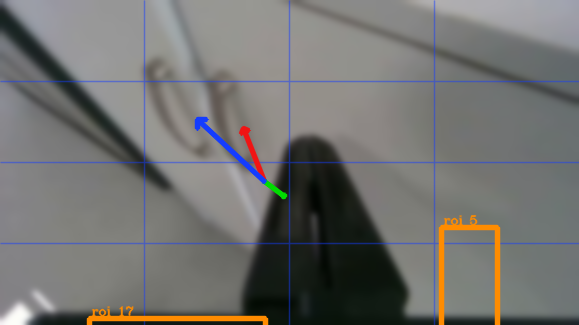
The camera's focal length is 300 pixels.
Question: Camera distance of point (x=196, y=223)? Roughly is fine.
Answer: 880 mm

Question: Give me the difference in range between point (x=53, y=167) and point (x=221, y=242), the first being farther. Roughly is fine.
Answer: 201 mm

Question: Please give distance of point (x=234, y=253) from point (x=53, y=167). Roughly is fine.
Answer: 758 mm

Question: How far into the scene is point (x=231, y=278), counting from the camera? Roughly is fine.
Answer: 797 mm

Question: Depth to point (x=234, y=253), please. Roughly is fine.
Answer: 825 mm

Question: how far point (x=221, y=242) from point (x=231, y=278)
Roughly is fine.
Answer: 105 mm

